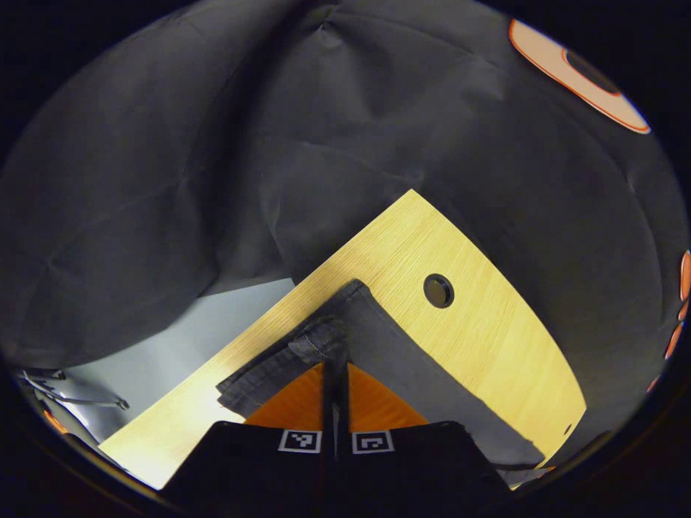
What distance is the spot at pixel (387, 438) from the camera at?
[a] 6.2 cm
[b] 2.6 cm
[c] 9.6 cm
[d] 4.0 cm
[a]
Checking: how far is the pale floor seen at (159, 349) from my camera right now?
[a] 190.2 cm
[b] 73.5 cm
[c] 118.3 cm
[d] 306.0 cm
[b]
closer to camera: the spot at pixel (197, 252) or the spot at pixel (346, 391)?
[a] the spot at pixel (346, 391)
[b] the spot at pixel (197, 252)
[a]
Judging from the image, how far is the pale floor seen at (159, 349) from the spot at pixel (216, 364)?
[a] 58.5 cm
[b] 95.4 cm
[b]
